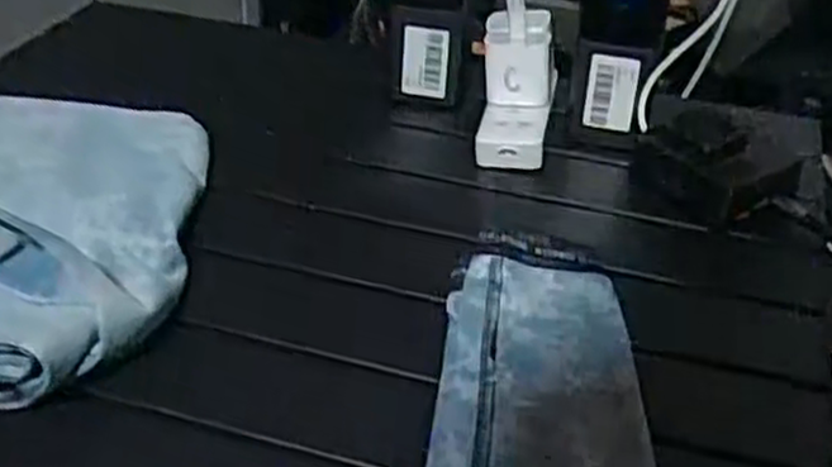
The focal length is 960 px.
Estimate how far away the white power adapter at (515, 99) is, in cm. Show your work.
Edges: (526, 8), (510, 169)
True size ≈ 10.5 cm
Size in the image = √((526 - 510)² + (169 - 8)²) = 162 px
Depth = focal length × true size / size in the image = 960 × 10.5 / 162 = 62.2 cm
